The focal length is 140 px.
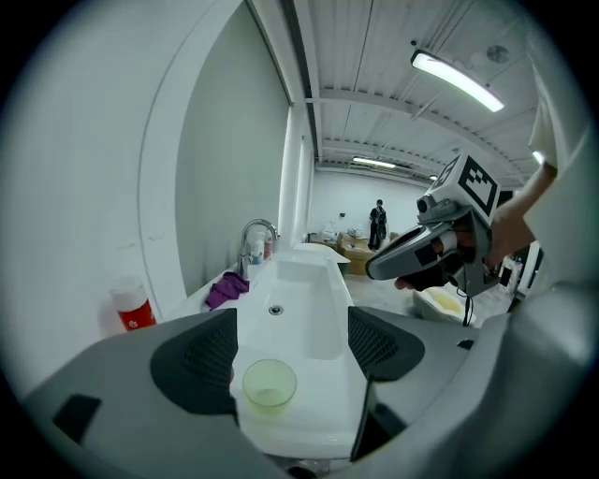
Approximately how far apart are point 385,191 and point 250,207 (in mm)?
4927

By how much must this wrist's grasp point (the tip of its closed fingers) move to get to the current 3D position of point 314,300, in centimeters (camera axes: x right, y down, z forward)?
(7.9, 25.5, 57.1)

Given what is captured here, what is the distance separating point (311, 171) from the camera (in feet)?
11.19

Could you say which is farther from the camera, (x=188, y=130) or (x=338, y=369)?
(x=188, y=130)

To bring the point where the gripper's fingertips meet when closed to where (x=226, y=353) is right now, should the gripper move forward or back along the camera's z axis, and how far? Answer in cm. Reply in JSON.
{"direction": "back", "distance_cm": 4.5}

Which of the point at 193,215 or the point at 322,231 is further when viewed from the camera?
the point at 322,231

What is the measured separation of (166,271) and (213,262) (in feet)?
1.29

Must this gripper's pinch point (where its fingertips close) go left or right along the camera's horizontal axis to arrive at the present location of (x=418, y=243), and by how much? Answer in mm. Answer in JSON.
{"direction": "right", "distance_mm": 117}

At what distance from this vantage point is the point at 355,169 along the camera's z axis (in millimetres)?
4214

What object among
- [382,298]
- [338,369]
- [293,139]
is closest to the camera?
[338,369]

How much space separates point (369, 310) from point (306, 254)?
93.0cm

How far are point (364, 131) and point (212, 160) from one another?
3.33m

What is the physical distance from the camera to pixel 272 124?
111.6cm

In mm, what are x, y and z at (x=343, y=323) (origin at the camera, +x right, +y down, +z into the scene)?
(139, 251, 380)

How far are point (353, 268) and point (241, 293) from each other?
243.5cm

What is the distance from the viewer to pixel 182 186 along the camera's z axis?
415 millimetres

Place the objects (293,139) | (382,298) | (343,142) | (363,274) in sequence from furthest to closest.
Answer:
1. (343,142)
2. (363,274)
3. (382,298)
4. (293,139)

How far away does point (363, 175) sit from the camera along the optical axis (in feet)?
14.18

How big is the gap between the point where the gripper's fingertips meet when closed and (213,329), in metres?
0.07

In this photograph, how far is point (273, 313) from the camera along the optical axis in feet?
1.89

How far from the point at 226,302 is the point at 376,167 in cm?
512.7

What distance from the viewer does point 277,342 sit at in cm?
42.7

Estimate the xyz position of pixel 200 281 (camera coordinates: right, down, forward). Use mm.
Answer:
(-439, 188, 561)

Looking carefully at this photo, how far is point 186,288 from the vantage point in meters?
0.47

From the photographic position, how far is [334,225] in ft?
15.68

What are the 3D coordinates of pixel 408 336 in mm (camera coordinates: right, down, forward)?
(38, 33, 35)

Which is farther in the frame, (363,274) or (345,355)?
(363,274)
